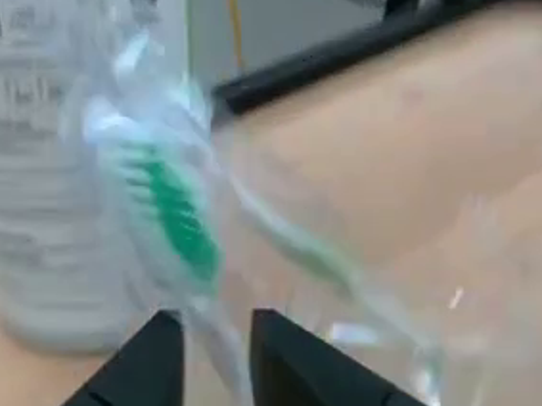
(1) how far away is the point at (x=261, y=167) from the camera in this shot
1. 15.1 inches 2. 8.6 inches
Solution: 1
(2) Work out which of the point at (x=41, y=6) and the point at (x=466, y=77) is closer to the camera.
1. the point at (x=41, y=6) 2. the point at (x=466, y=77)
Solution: 1
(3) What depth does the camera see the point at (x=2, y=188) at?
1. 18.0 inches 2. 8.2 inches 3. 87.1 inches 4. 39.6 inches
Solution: 2
